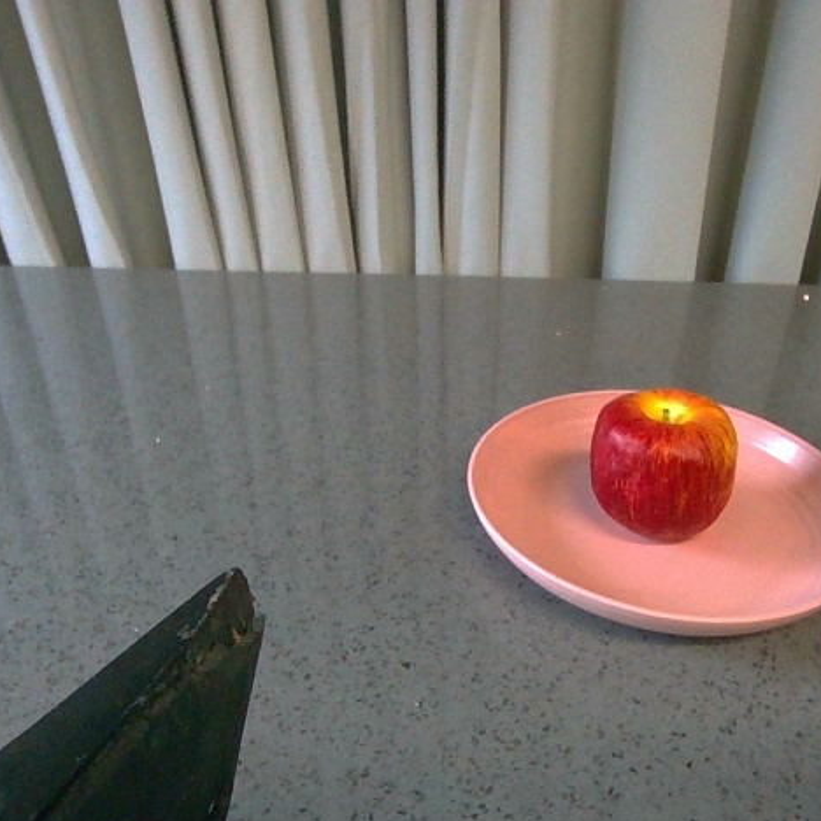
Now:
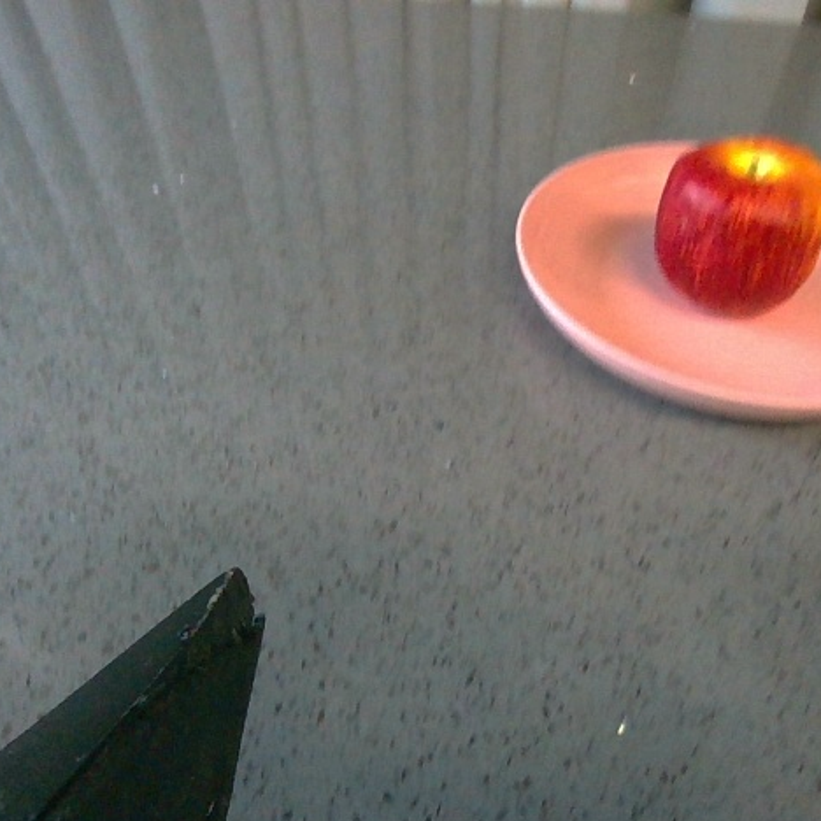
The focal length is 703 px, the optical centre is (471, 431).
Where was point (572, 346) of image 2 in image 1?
[526, 578]
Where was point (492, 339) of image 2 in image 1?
[451, 576]
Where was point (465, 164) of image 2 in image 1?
[417, 414]
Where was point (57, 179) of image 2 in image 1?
[39, 446]
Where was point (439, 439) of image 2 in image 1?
[406, 679]
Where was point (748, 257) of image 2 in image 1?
[672, 489]
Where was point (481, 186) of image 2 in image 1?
[433, 434]
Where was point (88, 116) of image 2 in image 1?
[72, 387]
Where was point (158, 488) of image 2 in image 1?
hidden
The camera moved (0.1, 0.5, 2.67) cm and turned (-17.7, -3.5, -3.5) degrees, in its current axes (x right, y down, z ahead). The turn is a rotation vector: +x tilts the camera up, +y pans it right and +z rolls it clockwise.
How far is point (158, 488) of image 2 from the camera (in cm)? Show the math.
Same point in image 1: hidden, so can't triangulate
Depth ≈ 25.1 cm
